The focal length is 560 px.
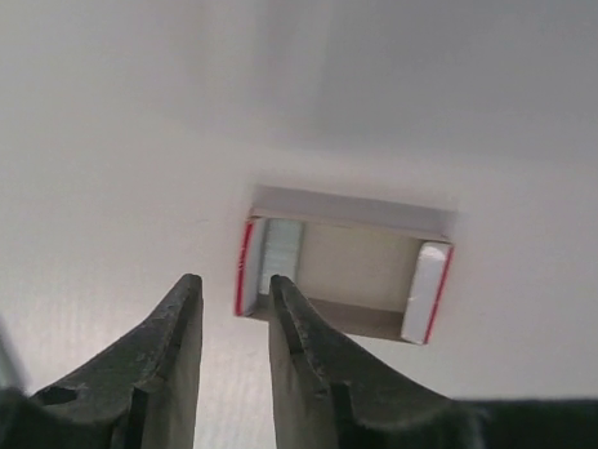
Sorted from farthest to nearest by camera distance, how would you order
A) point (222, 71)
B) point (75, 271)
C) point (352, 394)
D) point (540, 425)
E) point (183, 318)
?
point (75, 271)
point (222, 71)
point (183, 318)
point (352, 394)
point (540, 425)

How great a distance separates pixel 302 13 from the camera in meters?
0.173

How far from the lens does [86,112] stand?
18.1 cm

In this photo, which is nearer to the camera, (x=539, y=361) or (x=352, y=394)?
(x=352, y=394)

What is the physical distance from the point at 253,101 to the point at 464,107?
0.068 m

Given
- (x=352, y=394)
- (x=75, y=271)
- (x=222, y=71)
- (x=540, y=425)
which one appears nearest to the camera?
(x=540, y=425)

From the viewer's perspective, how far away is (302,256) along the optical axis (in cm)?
19.6

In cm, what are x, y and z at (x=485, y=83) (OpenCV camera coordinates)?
(5.8, -4.4, 18.0)

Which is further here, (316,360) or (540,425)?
(316,360)

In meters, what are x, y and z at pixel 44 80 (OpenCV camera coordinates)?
(-0.086, -0.048, 0.178)

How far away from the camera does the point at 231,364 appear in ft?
0.691

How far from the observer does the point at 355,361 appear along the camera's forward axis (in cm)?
8.9

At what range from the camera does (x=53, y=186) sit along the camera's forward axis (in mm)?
189

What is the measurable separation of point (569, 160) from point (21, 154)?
0.184 metres

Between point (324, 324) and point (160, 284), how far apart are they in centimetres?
10.9

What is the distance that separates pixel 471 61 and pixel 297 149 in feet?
0.198

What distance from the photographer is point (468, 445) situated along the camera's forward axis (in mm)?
32

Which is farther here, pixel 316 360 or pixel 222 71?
pixel 222 71

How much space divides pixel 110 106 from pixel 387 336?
0.407ft

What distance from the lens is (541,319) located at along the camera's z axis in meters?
0.205

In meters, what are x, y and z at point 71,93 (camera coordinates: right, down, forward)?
(-0.077, -0.044, 0.179)

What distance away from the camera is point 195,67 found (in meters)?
0.177

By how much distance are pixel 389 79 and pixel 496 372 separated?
11.4 cm
